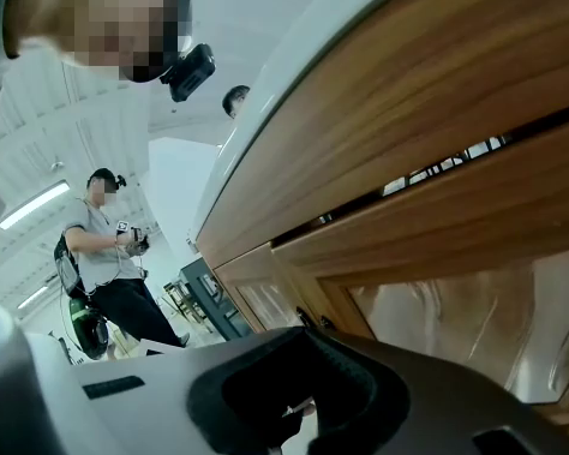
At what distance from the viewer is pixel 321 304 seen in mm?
151

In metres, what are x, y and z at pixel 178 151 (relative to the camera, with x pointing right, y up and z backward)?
(-2.293, 1.627, -3.568)

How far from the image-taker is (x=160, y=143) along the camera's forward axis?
335.3 cm

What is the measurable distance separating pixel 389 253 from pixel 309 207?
2.21 inches

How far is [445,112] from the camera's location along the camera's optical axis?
4.4cm

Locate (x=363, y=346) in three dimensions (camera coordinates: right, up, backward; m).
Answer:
(0.038, -0.059, -0.074)

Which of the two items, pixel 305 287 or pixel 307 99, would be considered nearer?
pixel 307 99

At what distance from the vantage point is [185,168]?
11.525 ft

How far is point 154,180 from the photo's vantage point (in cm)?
294.6

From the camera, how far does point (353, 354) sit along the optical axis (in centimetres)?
6.7

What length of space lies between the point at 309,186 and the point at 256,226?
8.0cm

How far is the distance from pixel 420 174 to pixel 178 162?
427.0 cm

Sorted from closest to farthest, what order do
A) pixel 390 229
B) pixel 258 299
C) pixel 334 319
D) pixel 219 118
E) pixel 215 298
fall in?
pixel 390 229, pixel 334 319, pixel 258 299, pixel 215 298, pixel 219 118

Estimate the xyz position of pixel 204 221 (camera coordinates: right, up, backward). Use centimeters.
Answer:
(-12.4, 1.0, -27.5)

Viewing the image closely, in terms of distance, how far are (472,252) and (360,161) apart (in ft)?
0.219

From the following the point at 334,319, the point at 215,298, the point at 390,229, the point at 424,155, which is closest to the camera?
the point at 424,155

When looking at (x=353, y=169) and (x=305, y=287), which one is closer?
(x=353, y=169)

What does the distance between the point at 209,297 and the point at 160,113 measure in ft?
20.896

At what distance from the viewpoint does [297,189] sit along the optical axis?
0.114 metres

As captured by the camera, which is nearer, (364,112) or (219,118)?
(364,112)

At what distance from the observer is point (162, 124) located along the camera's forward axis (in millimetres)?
5095

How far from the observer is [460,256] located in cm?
5.9

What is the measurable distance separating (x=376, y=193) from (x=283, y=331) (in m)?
0.089
